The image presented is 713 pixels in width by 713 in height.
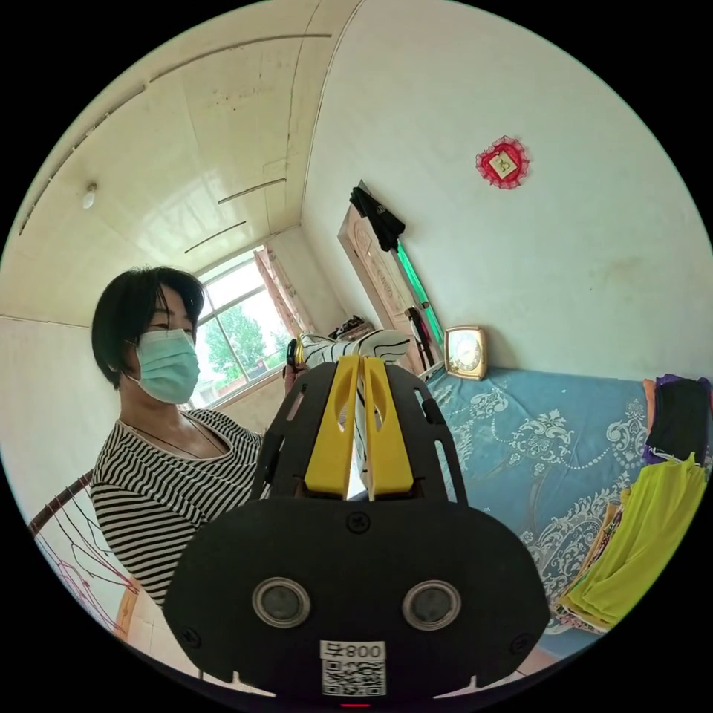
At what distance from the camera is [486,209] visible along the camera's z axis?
2.716ft

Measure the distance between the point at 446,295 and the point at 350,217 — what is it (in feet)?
4.880

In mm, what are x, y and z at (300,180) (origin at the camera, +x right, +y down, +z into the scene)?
(-833, -2672, 2320)

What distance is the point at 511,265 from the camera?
0.904 m

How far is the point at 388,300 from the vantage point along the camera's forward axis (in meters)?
2.456

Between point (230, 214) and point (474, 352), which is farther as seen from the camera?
point (230, 214)

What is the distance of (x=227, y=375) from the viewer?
3.604 metres

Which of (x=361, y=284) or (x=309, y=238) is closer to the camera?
(x=361, y=284)

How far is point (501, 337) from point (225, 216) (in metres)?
3.679

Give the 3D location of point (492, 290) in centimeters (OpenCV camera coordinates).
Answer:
(86.4, -45.0, 111.2)

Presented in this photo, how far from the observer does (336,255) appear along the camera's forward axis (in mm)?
3018

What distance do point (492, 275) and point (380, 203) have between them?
46.40 inches

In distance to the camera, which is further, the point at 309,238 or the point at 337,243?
the point at 309,238

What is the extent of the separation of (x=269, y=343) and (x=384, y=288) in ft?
8.156

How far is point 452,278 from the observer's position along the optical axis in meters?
1.372

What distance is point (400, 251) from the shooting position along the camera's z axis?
1687mm

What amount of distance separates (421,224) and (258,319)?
339.5 cm

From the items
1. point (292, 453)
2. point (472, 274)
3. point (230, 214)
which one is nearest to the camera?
point (292, 453)

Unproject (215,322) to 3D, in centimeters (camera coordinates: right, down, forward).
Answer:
(-279.3, -77.4, 352.7)

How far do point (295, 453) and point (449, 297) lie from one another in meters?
1.709

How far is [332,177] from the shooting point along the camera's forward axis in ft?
6.089

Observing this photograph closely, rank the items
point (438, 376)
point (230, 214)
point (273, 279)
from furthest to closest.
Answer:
point (273, 279) → point (230, 214) → point (438, 376)

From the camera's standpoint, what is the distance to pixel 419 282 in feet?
5.727
